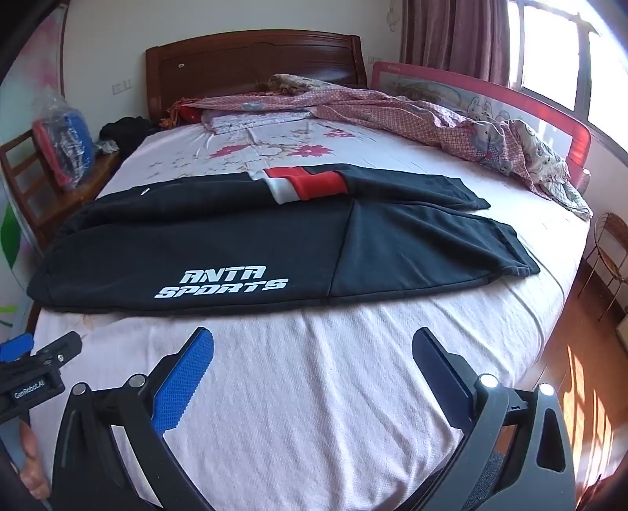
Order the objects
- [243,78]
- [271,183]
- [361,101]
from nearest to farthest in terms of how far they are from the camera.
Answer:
1. [271,183]
2. [361,101]
3. [243,78]

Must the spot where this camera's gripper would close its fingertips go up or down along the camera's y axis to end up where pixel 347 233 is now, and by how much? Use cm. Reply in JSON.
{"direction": "up", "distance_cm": 7.4}

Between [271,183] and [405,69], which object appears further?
[405,69]

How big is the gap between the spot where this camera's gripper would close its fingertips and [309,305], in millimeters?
101

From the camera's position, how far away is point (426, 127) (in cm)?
66.2

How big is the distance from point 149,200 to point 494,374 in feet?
1.637

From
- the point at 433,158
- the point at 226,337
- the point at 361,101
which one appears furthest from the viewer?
the point at 361,101

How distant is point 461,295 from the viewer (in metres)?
0.241

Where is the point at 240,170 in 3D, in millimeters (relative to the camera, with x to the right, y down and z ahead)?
(-155, -197, 472)

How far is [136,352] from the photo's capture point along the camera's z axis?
0.176 meters

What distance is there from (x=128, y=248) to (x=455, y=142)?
85.9cm

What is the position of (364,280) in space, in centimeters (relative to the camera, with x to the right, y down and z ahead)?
(5.2, 1.6, 24.3)

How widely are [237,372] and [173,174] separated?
0.509 m

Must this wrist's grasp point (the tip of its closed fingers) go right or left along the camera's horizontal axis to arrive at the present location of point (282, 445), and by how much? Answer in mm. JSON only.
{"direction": "left", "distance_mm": 23}

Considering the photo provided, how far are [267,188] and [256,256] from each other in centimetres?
11.3

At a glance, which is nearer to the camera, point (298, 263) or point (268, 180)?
point (298, 263)

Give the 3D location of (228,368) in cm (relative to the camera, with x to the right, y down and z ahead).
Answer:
(-7.1, 8.7, 18.1)

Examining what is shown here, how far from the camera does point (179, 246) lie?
0.908 feet

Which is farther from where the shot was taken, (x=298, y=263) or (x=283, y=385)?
(x=298, y=263)

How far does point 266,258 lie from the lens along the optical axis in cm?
26.8

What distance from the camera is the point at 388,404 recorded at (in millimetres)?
163

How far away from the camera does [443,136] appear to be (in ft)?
2.030

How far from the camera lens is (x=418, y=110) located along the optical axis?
0.703 meters

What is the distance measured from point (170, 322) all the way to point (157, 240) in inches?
5.35

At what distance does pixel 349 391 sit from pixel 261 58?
79.94 inches

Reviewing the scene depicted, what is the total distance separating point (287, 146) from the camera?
0.602 metres

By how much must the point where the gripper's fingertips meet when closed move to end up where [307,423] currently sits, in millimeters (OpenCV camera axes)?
(-5, 81, 23)
